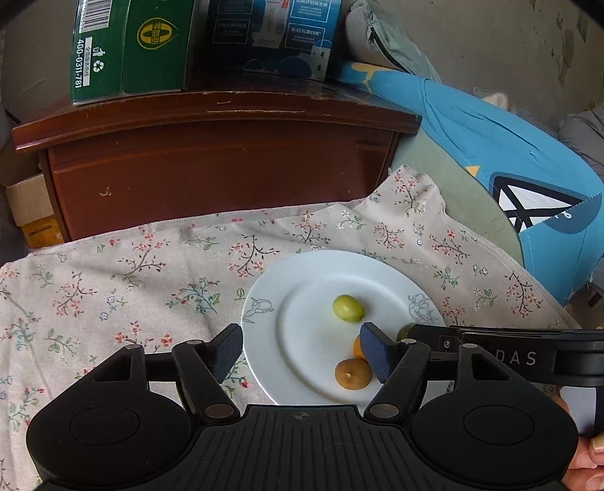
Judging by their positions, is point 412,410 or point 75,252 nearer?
point 412,410

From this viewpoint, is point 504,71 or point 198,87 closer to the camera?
point 198,87

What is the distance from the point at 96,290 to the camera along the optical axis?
8.88 inches

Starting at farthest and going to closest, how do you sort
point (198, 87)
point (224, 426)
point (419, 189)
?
1. point (419, 189)
2. point (198, 87)
3. point (224, 426)

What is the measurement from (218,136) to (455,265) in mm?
325

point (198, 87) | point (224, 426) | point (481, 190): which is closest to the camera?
point (224, 426)

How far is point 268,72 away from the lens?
1.376ft

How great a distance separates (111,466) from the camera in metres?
0.035

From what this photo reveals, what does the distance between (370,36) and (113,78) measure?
0.383 meters

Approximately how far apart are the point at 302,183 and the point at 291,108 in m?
0.111

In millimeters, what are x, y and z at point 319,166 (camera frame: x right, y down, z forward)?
(21, -119, 344)

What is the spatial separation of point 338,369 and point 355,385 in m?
0.018

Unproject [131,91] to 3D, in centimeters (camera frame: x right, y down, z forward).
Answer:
(-14.9, -14.7, 17.9)

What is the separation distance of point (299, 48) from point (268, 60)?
0.194 feet

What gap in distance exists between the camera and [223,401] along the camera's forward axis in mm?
65

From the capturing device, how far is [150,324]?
218 mm

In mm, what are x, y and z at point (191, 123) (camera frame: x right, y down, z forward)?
(-107, -133, 234)

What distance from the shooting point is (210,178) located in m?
0.290

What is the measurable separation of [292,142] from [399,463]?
0.314m

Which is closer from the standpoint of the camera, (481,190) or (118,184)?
(118,184)

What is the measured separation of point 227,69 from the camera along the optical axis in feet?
1.348

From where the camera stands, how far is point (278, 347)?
8.78 inches

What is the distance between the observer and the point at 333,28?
0.360 meters
